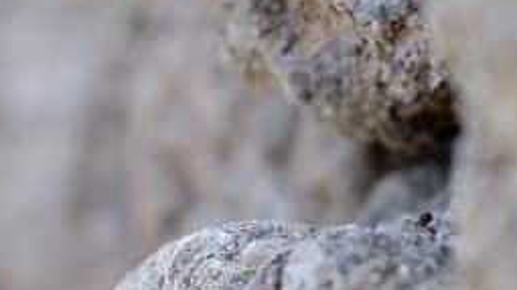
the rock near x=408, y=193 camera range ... 69.2 cm.
